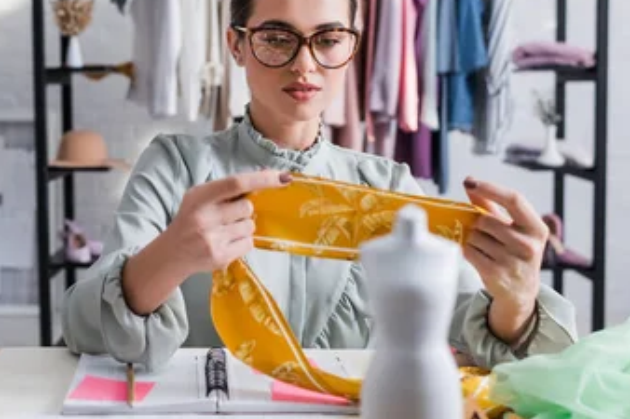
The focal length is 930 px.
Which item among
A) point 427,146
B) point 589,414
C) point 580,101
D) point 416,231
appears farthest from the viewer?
point 580,101

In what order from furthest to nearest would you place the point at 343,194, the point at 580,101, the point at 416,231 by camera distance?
the point at 580,101 → the point at 343,194 → the point at 416,231

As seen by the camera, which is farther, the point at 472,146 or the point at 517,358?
the point at 472,146

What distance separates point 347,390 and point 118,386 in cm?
33

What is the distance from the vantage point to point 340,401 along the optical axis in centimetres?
129

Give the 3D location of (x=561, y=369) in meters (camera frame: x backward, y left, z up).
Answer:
(-1.18, -0.30, -0.20)

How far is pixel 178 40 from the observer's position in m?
3.67

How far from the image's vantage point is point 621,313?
4.73 meters

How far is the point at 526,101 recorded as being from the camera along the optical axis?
15.0ft

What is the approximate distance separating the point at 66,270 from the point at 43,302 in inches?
16.8

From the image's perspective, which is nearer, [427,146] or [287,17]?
[287,17]

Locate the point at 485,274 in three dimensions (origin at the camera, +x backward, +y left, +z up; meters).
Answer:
(-1.41, -0.25, -0.10)

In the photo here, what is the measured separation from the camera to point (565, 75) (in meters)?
3.91

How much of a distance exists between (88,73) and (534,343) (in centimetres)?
274

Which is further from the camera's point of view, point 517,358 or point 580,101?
point 580,101

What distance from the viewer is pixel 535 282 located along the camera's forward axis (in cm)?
142

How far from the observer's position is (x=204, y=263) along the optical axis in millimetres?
1326

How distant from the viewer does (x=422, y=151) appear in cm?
387

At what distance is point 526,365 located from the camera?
1219mm

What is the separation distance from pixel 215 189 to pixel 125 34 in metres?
3.35

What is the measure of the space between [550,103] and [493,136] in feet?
0.89

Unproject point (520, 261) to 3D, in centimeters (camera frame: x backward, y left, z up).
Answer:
(-137, -29, -7)

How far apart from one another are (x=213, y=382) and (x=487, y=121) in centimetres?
269
